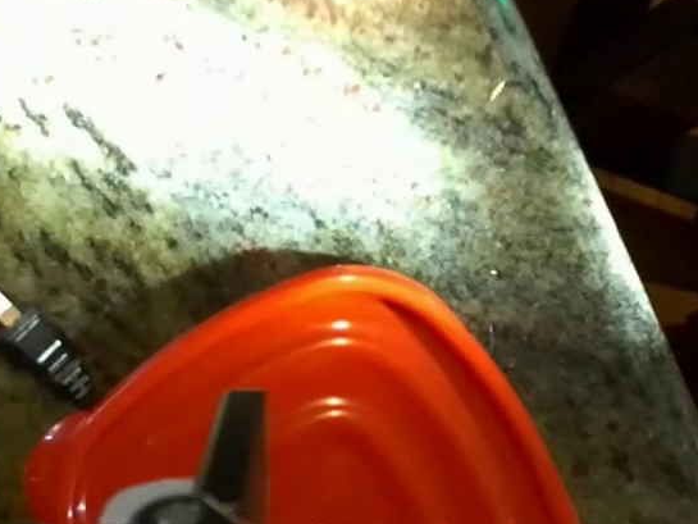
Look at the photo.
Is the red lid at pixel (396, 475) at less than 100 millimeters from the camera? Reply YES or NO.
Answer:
NO
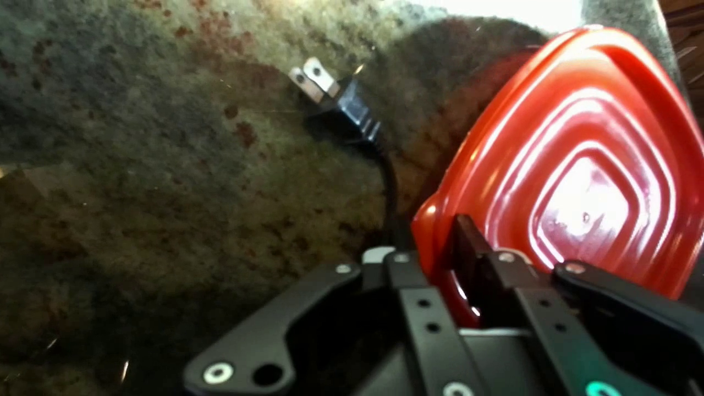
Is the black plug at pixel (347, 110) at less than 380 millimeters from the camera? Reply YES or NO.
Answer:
YES
